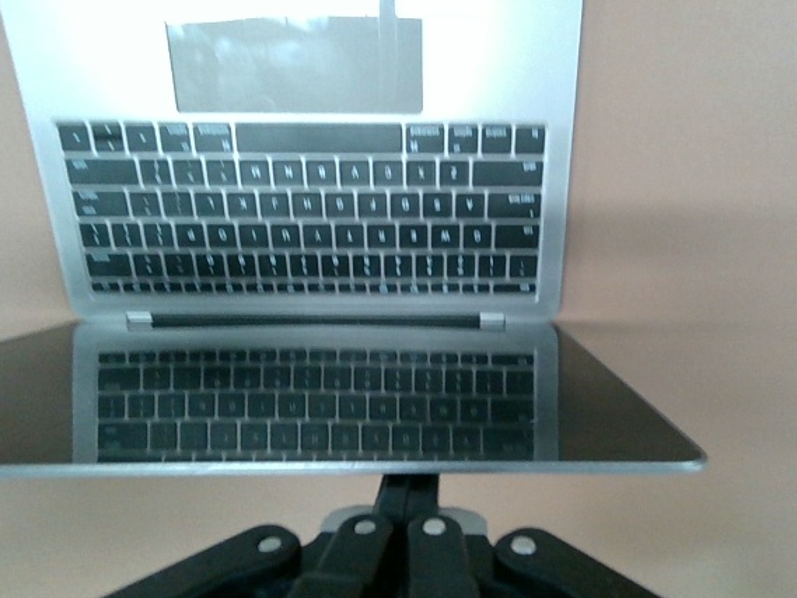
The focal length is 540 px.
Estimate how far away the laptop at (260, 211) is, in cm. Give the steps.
Real size ≈ 30.3 cm
Endpoints: (49, 211), (566, 211)
Size in the image = 566 - 49 = 517 px
Depth = focal length * real size / size in the image = 540 * 30.3 / 517 = 31.6 cm
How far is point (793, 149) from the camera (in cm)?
31.9
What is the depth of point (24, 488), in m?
0.38
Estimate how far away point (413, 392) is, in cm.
22.7
